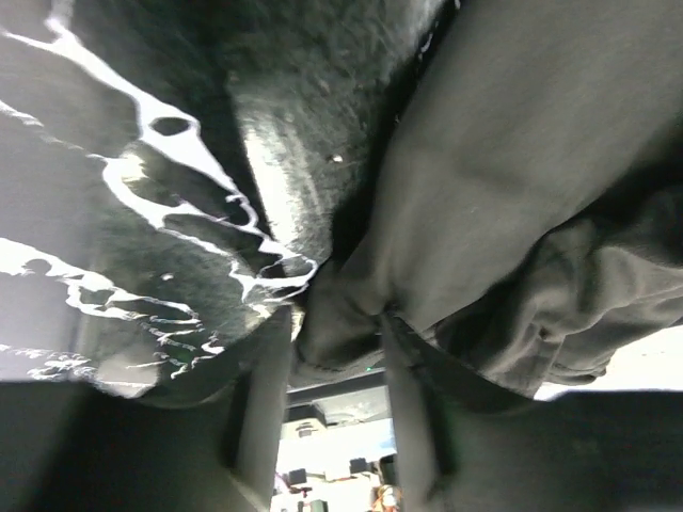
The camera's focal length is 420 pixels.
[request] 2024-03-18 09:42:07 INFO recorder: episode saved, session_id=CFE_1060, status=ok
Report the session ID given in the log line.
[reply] CFE_1060
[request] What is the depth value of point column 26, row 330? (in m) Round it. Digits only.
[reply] 0.14
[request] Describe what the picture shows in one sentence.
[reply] A close-up wrist-camera view shows two dark gripper fingers at a rumpled dark grey cloth lying on a shiny black surface with white veining.
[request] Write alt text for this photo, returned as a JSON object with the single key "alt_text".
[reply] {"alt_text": "Dark gripper fingers at a crumpled dark cloth on a glossy black surface with white marble-like veins"}
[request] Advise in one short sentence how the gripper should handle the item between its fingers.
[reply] Grip a fold of the fabric firmly and lift it slowly so it doesn't slip or snag.
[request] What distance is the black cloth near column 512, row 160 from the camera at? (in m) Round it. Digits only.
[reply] 0.09
